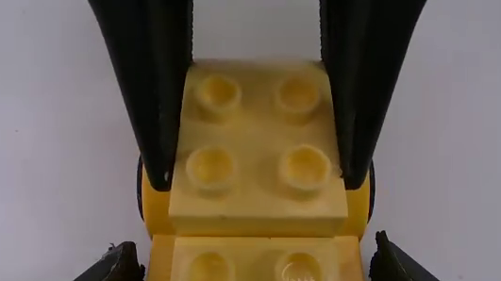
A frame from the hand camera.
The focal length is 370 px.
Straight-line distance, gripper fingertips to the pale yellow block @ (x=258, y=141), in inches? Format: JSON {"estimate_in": 1.5}
